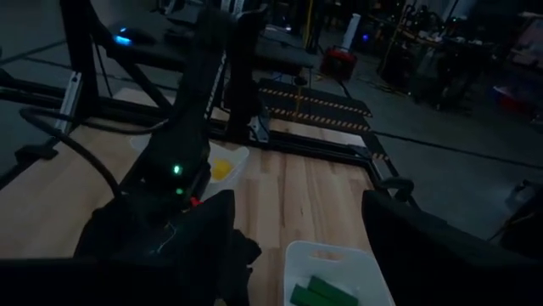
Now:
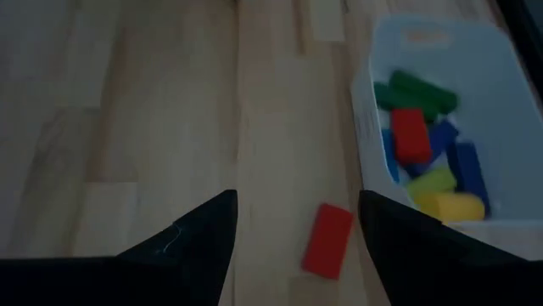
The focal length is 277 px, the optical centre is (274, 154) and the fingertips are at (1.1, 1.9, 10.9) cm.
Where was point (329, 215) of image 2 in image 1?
out of view
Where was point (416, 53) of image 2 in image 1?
[324, 264]
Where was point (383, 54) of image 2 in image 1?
[300, 263]
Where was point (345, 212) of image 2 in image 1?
out of view
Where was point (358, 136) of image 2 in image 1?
out of view
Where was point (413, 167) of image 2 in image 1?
out of view
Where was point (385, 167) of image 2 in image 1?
out of view
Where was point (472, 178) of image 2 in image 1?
out of view
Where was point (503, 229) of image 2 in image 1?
out of view
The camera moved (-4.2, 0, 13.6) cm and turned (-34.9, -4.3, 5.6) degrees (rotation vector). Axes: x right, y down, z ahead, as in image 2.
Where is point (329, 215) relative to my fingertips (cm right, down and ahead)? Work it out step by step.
Same point in image 1: out of view, so can't triangulate
Depth ≈ 25.1 cm
Right of the camera = (x - centre x) · depth / focal length = (329 - 274) · 25.1 / 277 = 5.0 cm
Down from the camera = (y - centre y) · depth / focal length = (215 - 154) · 25.1 / 277 = 5.5 cm
Offset = (right, down, depth) - fingertips = (5.0, 5.5, 25.1) - (1.1, 1.9, 10.9) = (3.9, 3.6, 14.2) cm
If I closed now, would that point be between the fingertips? no
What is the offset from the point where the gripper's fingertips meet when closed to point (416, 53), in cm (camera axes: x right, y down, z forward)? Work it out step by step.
Same point in image 1: (324, 264)
Lens distortion: small
Without the rotation = (324, 264) rotated by (34.9, 4.3, -5.6) degrees = (346, 83)
Shift in x = 346 - 416 = -70 px
Pixels from centre = 346 - 274 = 72 px
Depth = (focal length · move right - pixels from centre · move ahead) / shift = (277 · (-4.2) - 72 · 13.6) / (-70) = (-1163.4 - 979.2) / (-70) = -2142.6 / (-70) = 30.6 cm
Right of the camera ≈ 15.9 cm
Down from the camera ≈ -11.2 cm
Offset = (right, down, depth) - fingertips = (15.9, -11.2, 30.6) - (1.1, 1.9, 10.9) = (14.8, -13.1, 19.7) cm
If I closed now, would that point be between the fingertips? no
